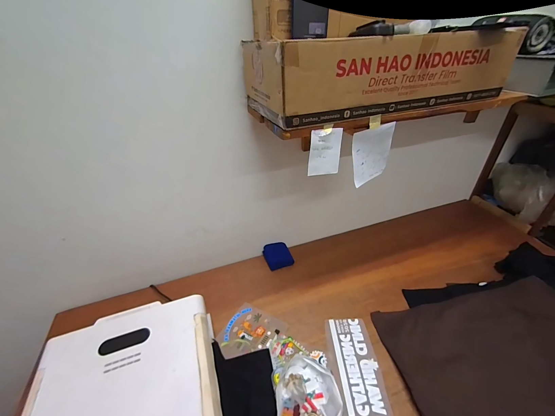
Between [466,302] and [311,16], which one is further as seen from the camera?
[466,302]

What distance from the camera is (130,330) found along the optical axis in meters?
0.693

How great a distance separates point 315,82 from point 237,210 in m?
0.644

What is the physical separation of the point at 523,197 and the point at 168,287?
163.7 centimetres

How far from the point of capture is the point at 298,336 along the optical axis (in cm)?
84.8

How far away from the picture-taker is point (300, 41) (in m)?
0.448

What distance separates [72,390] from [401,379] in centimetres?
83.8

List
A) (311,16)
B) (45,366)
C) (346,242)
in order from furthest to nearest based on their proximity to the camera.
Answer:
(346,242) > (45,366) > (311,16)

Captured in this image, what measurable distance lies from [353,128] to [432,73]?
21.5 cm

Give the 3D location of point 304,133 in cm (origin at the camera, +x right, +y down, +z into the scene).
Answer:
(5.8, -16.0, 55.3)

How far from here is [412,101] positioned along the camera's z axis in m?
0.604

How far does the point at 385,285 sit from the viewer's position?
100.1cm

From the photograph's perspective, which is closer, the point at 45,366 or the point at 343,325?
the point at 45,366

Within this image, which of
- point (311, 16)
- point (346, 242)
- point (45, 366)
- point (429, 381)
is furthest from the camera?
point (346, 242)

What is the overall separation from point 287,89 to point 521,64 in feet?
2.404

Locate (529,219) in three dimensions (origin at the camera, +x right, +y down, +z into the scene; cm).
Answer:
(116.2, 5.1, 117.9)

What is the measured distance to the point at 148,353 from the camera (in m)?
0.647

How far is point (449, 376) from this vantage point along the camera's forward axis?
2.333 feet

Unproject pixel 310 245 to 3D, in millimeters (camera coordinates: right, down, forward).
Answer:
(156, 175, 1204)

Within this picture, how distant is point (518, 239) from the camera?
1126mm

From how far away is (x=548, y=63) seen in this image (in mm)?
668

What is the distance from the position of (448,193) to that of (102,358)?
63.68 inches

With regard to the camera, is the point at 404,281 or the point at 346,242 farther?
the point at 346,242
